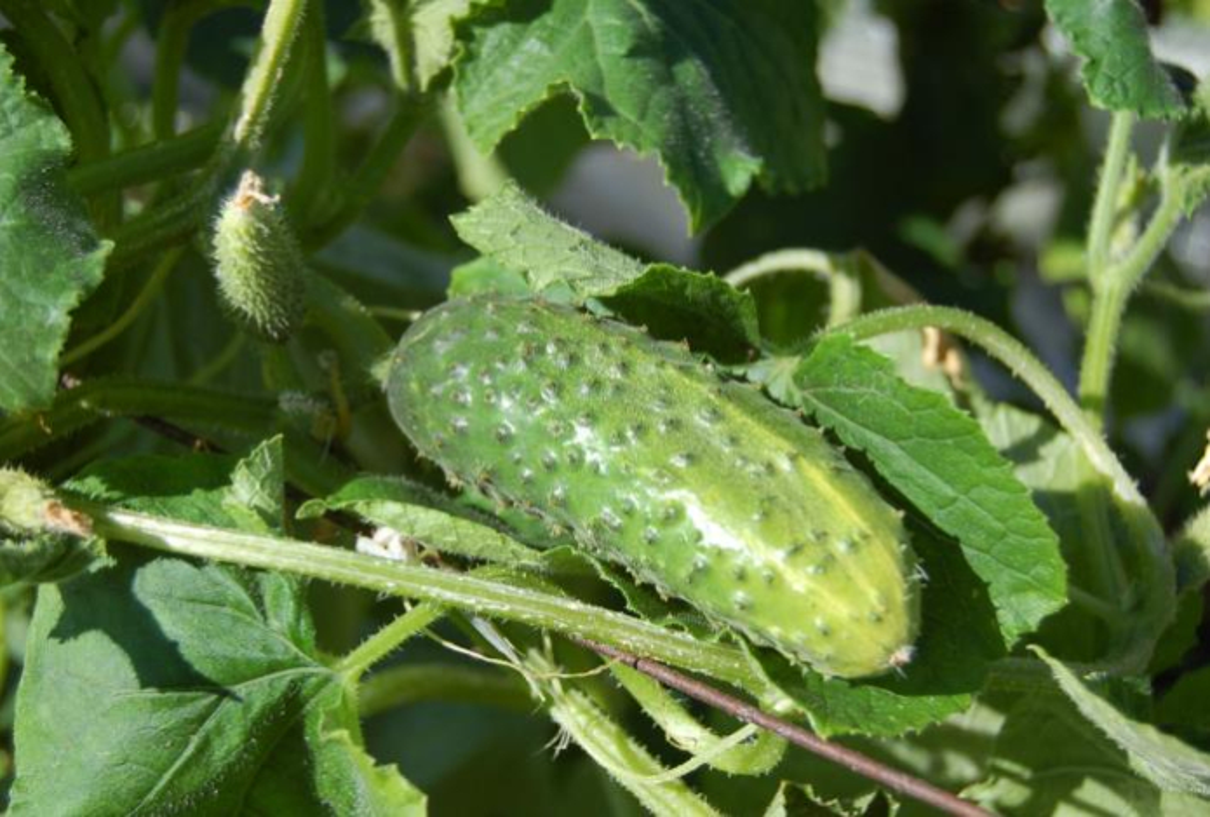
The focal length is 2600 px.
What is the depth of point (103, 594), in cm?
46.3
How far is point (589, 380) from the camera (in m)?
0.453
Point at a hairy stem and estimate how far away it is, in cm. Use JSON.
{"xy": [422, 589], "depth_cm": 44.7}
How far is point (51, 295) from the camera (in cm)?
43.5
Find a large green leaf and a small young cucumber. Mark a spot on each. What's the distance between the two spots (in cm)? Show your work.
Large green leaf: pixel (941, 476), depth ~ 45.6 cm
Small young cucumber: pixel (664, 474), depth ~ 43.7 cm
Difference in the image plane ~ 4.9 cm
Depth difference = 45.6 - 43.7 = 1.9 cm
Total distance = sqrt(difference in the image plane**2 + depth difference**2) = sqrt(4.9**2 + 1.9**2) = 5.3 cm
